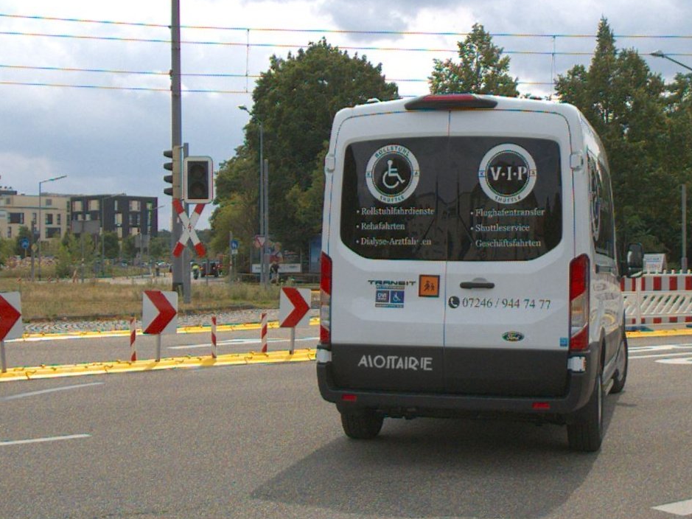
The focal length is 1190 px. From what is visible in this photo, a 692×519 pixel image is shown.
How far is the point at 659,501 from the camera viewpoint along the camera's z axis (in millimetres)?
7187

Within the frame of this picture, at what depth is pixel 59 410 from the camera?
10.6m

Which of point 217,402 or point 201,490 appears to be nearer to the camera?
point 201,490

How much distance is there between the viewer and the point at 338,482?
771 cm

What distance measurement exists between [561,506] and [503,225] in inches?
72.5

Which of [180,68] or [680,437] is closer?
[680,437]

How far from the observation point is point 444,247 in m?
8.05

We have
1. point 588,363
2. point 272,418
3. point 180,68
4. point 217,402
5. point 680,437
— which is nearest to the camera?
point 588,363

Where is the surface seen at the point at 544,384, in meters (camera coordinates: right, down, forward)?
(1.31, 0.78, 7.83)

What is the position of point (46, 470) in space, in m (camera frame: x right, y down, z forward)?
(-1.97, 1.33, 7.93)

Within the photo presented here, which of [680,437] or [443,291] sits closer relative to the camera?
[443,291]

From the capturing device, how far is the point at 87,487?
746cm

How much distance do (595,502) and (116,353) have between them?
394 inches

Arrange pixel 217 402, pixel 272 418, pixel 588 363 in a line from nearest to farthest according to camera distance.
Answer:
pixel 588 363 < pixel 272 418 < pixel 217 402

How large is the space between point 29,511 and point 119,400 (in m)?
4.27

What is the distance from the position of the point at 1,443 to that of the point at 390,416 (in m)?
2.91

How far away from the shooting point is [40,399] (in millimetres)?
11301

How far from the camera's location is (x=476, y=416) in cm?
908

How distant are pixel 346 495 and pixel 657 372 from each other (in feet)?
25.2

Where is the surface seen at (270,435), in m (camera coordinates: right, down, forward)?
(-0.60, 1.34, 9.54)

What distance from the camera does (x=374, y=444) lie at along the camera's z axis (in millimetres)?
8782

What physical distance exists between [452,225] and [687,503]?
7.52ft

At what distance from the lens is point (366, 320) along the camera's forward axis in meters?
8.18
